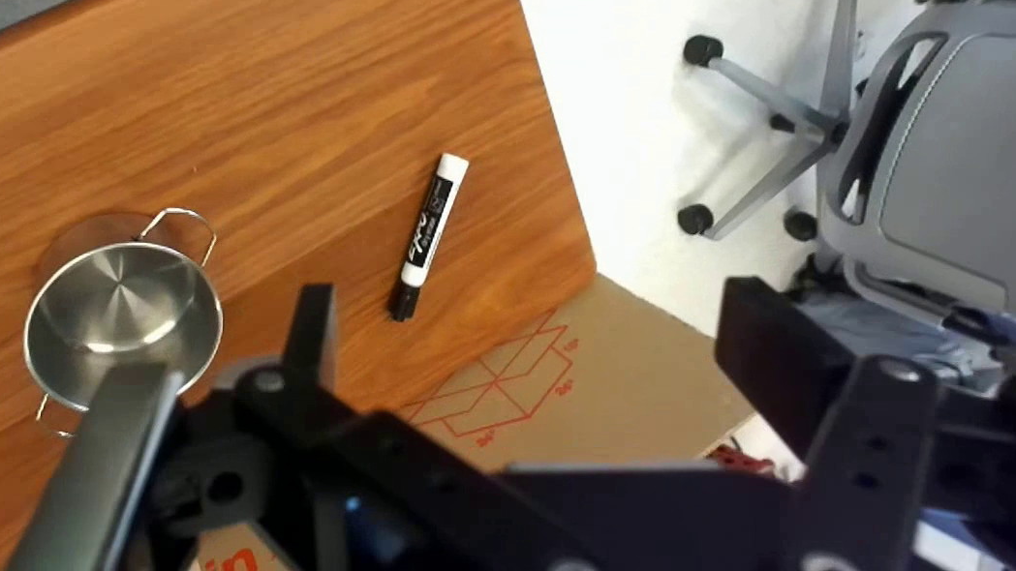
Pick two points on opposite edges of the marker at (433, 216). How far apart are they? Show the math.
True span: about 12.3 cm
Opposite edges: (395, 320), (456, 155)
Span in pixels = sqrt((456 - 395)^2 + (320 - 155)^2) = 176 px
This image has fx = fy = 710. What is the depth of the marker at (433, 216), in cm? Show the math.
Distance = focal length * true span / span in pixels = 710 * 12.3 / 176 = 49.6 cm
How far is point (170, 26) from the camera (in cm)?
39.2
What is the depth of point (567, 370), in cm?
52.5
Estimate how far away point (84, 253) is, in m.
0.349
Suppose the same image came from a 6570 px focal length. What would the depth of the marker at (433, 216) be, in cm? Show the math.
Distance = focal length * true span / span in pixels = 6570 * 12.3 / 176 = 459.2 cm
